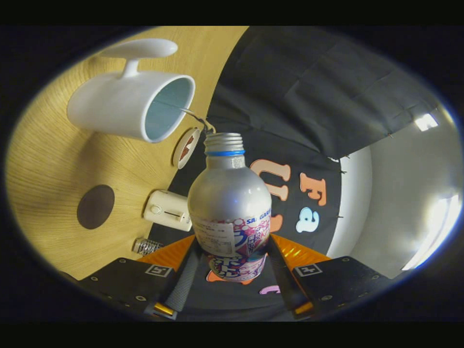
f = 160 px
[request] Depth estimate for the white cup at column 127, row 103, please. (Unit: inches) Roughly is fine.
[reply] 3 inches
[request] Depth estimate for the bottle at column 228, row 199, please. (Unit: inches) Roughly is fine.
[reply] 4 inches
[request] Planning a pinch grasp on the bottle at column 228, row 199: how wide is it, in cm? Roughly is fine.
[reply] 6 centimetres
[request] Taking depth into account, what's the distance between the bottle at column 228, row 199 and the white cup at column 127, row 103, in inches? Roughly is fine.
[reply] 4 inches
